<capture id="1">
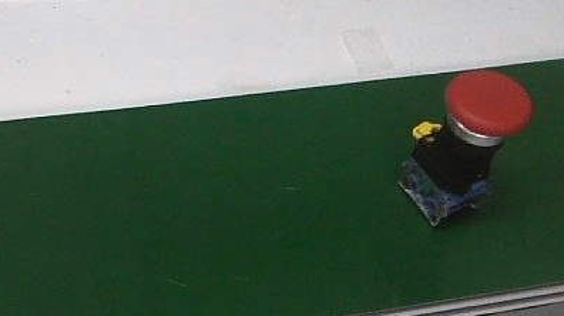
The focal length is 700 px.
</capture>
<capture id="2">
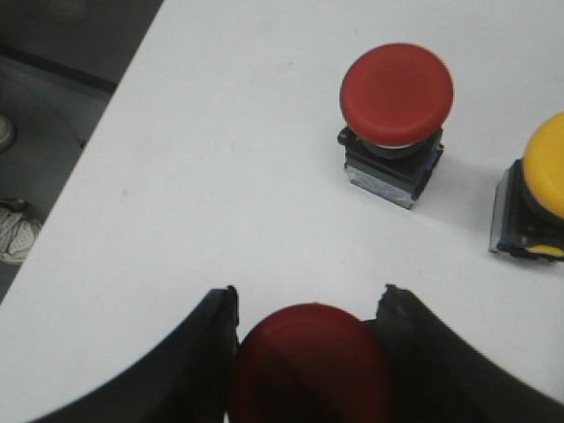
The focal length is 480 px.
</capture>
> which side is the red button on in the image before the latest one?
right
